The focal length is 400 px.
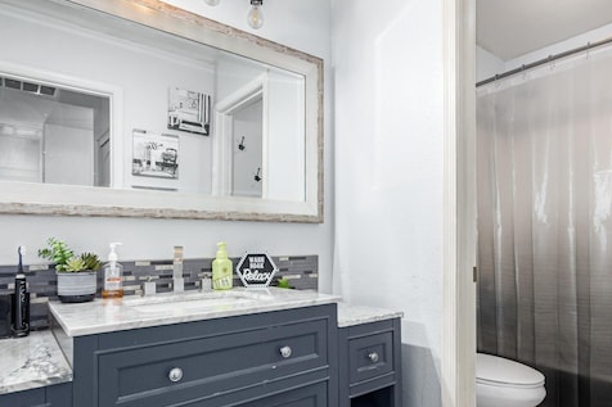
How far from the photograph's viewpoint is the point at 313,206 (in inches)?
74.6

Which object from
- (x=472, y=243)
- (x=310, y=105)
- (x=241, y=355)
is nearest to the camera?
(x=241, y=355)

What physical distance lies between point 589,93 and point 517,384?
5.07 ft

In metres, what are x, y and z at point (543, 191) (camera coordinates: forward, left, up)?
(2.23, -1.35, 0.06)

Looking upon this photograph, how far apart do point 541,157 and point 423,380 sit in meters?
1.51

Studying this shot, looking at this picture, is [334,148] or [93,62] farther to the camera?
[334,148]

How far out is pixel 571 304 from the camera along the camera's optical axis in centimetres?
207

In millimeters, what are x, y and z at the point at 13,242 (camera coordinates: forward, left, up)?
(1228, 885, -120)

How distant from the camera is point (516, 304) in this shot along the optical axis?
231 cm

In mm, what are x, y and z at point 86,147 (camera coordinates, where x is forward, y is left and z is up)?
(1389, 742, 188)

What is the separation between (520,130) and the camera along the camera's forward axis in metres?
2.35

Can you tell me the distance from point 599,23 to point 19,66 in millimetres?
2776

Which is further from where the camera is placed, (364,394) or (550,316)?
(550,316)

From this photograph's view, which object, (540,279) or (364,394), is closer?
(364,394)

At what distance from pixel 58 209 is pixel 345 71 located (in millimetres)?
1363

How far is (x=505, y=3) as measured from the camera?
2.16 meters

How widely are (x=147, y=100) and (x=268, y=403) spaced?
1148 mm

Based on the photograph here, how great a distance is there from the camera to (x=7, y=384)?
75 centimetres

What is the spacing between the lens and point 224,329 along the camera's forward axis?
3.32 feet

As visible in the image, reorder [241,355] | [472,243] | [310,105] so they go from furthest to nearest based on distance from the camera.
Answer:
[310,105] → [472,243] → [241,355]

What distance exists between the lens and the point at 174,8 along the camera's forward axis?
1581mm

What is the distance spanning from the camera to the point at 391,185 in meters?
1.66

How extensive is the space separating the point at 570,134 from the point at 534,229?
547 millimetres
